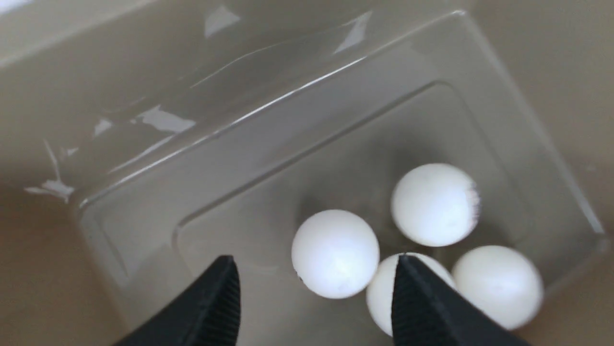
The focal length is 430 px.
In the comparison between the spot at pixel (270, 162) and the spot at pixel (21, 260), the closer to the camera is the spot at pixel (21, 260).
Between the spot at pixel (482, 106) and the spot at pixel (389, 301), the one closer to the camera is the spot at pixel (389, 301).
From the spot at pixel (270, 162) to the spot at pixel (201, 80) it is 57 millimetres.
The spot at pixel (389, 175) lies at roughly 233 millimetres from the camera.
